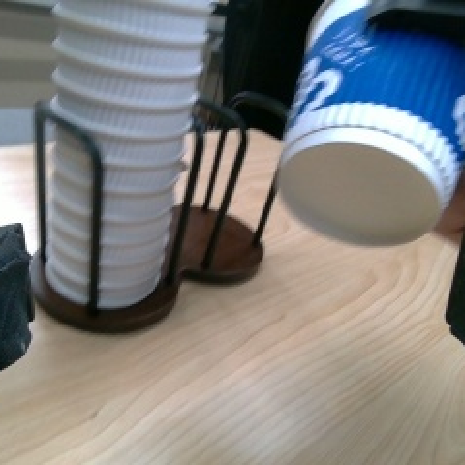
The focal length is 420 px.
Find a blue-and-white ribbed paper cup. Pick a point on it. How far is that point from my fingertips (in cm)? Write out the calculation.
Where the fingertips would meet: at (231, 260), depth ≈ 11.4 cm
Blue-and-white ribbed paper cup: at (394, 84), depth ≈ 13.4 cm
Ahead = object depth - fingertip depth = 13.4 - 11.4 = 2.0 cm
Right of the fingertips ≈ 5.4 cm
Down from the fingertips ≈ -5.5 cm
Straight-line distance = √(ahead² + right² + down²) = √(2.0² + 5.4² + (-5.5)²) = 8.0 cm
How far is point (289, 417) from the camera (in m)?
0.24
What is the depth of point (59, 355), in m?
0.25
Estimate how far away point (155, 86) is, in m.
0.20
